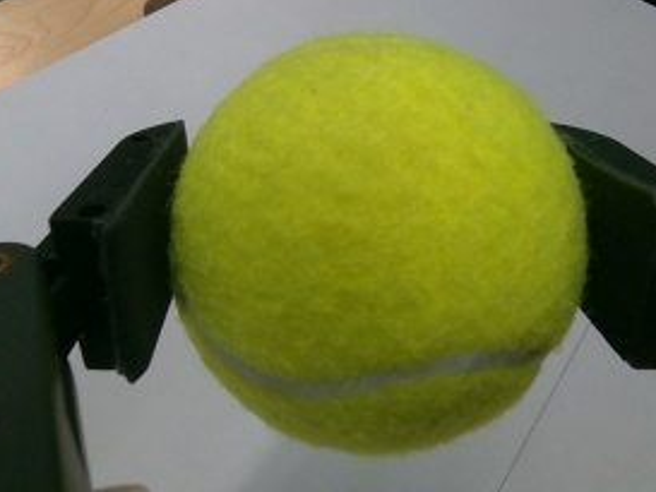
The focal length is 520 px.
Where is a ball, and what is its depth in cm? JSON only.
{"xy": [378, 241], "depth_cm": 7.0}
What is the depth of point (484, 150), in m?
0.07
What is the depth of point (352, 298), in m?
0.07
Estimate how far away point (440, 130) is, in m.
0.07
